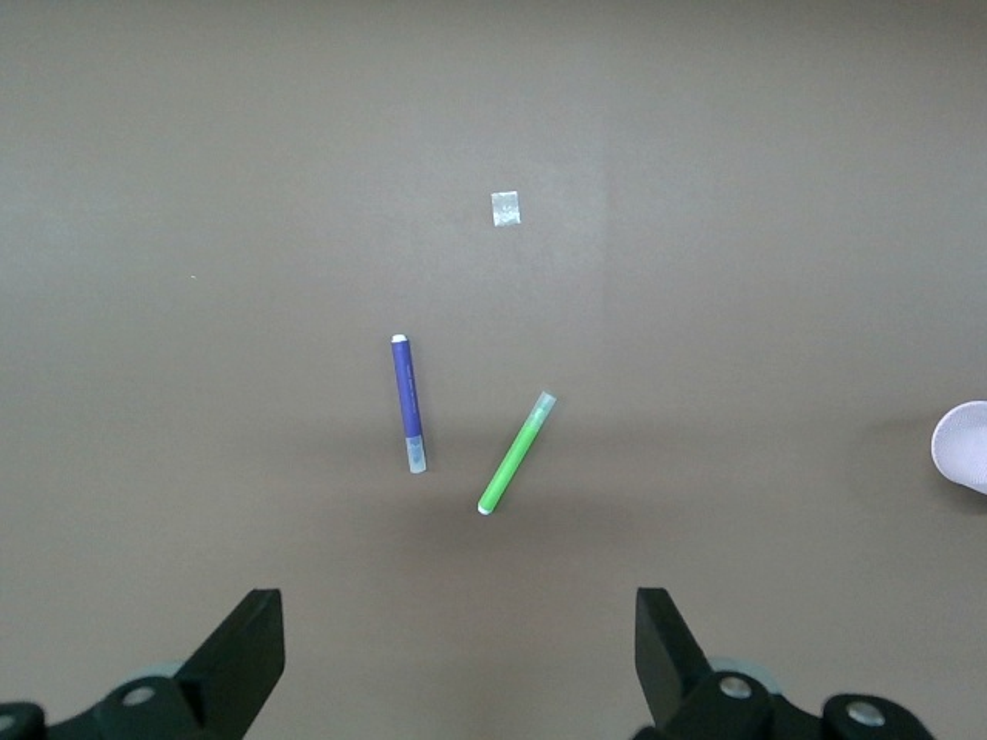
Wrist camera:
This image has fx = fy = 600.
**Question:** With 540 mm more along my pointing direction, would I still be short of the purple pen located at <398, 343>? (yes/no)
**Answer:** no

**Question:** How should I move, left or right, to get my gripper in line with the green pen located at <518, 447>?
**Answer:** right

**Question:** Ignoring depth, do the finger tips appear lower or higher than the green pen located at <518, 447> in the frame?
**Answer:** lower

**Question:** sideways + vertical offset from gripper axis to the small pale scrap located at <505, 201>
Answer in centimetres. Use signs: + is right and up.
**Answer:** [1.6, 18.8]

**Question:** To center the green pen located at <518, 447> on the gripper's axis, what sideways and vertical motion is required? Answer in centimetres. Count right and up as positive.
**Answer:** [2.9, -3.8]

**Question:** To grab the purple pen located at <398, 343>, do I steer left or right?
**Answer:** left

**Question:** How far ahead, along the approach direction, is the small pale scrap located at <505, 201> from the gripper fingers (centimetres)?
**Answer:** 39.6

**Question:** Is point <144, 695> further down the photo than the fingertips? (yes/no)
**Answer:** yes

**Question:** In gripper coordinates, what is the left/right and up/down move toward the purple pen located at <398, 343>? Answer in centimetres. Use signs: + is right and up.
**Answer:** [-8.3, 5.9]

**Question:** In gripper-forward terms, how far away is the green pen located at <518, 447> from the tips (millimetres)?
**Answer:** 391

